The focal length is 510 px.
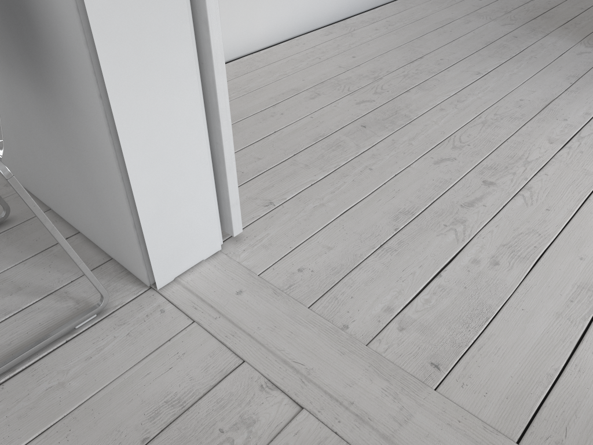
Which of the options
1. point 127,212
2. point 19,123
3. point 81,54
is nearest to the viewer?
point 81,54

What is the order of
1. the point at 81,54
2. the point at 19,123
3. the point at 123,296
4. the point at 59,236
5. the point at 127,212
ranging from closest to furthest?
the point at 81,54
the point at 59,236
the point at 127,212
the point at 123,296
the point at 19,123

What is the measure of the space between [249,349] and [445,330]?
0.45 m

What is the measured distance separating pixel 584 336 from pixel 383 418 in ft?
1.69

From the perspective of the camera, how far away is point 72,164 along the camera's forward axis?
1.28 metres

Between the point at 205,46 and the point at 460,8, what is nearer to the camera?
the point at 205,46

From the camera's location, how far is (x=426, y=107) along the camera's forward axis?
2.11 metres

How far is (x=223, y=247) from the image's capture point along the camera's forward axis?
4.66ft

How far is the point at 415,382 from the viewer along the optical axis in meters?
1.06

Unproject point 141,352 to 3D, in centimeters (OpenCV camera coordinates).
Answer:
(-35, 29, 114)

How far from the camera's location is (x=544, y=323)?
3.89 feet

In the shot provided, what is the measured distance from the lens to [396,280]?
4.29 ft

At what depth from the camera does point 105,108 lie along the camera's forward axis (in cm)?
102

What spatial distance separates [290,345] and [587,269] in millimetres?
801

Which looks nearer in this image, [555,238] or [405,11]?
[555,238]

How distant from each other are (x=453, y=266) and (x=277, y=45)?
1.84 meters

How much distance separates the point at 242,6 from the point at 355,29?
2.36ft

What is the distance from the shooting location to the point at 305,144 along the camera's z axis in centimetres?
188

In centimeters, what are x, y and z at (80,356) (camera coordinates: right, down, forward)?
(-48, 30, 114)

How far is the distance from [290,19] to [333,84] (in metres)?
0.77

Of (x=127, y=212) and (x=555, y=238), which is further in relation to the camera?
(x=555, y=238)

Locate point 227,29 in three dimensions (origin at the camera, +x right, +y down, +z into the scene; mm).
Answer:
(-345, -953, 2559)

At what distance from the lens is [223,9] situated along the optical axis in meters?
2.49
